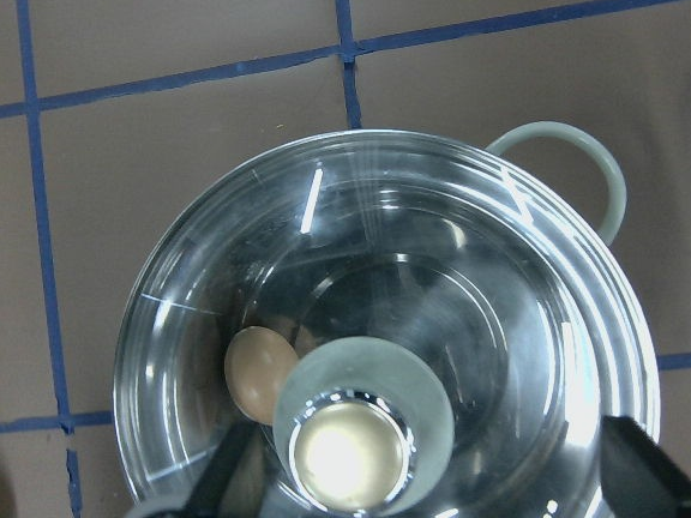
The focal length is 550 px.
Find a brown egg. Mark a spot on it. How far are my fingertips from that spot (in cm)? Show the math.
Where the fingertips would meet: pixel (427, 435), depth ≈ 16.0 cm
Brown egg: pixel (260, 359), depth ≈ 31.9 cm
Forward = object depth − fingertip depth = 31.9 − 16.0 = 15.9 cm
Right of the fingertips ≈ -8.5 cm
Down from the fingertips ≈ 1.6 cm
Total distance = √(forward² + right² + down²) = √(15.9² + (-8.5)² + 1.6²) = 18.1 cm
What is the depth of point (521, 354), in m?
0.32
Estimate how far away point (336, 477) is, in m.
0.19
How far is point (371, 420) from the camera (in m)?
0.19
